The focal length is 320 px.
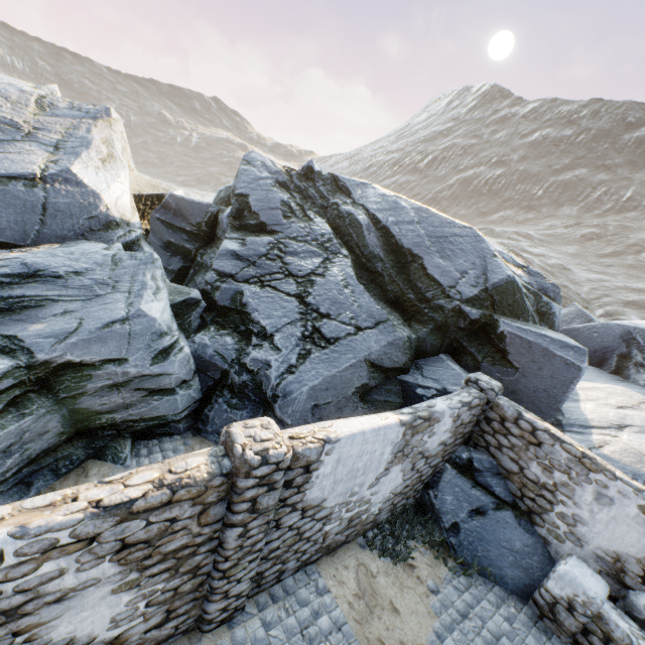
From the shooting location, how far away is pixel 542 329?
10.9 meters

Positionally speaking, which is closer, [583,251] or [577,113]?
[583,251]

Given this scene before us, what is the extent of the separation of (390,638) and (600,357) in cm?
1361

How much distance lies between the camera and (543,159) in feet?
223

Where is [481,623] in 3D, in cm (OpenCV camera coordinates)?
(284, 538, 577)

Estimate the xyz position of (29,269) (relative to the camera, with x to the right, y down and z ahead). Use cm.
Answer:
(-640, -116, 705)

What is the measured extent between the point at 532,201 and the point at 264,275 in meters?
72.4

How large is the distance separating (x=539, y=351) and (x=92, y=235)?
1337 cm

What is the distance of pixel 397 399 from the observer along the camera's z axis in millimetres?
9266

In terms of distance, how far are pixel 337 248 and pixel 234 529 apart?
853cm

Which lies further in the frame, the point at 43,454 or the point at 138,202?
the point at 138,202

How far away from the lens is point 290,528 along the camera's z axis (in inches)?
194

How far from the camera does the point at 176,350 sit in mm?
7129

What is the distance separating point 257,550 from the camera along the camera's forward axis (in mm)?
4414

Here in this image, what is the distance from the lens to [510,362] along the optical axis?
924 centimetres

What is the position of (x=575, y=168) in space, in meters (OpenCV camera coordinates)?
(50.74, -30.77, 64.56)

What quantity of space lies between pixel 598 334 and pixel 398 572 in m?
13.1

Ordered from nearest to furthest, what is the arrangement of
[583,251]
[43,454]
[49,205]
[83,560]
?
1. [83,560]
2. [43,454]
3. [49,205]
4. [583,251]

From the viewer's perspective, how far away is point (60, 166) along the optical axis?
9336mm

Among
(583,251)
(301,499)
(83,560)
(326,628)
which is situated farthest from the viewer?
(583,251)

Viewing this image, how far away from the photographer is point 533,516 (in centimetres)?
690

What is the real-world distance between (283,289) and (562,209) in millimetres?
71460

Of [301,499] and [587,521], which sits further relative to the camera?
[587,521]
